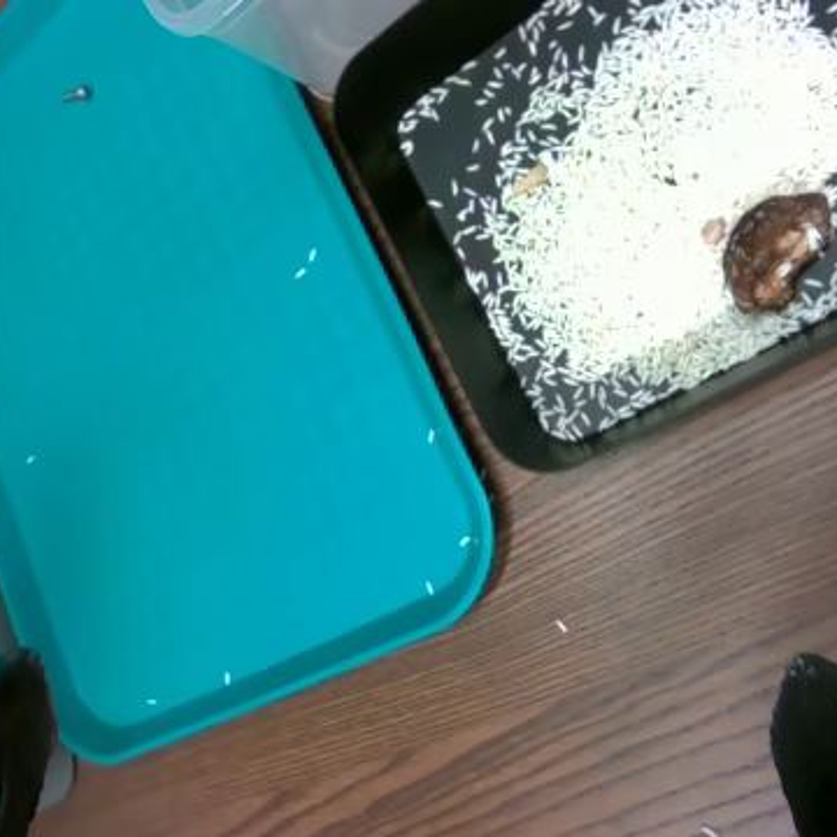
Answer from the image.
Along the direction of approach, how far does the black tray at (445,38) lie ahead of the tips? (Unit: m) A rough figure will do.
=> Roughly 0.27 metres.
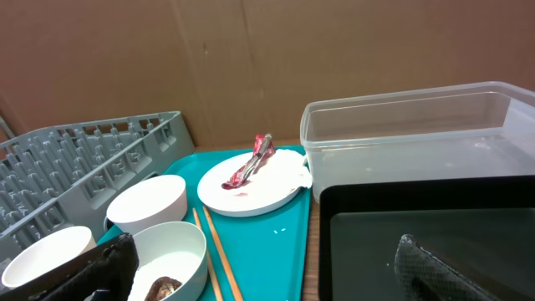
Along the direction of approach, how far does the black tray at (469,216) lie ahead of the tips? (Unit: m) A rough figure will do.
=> Roughly 0.19 metres.
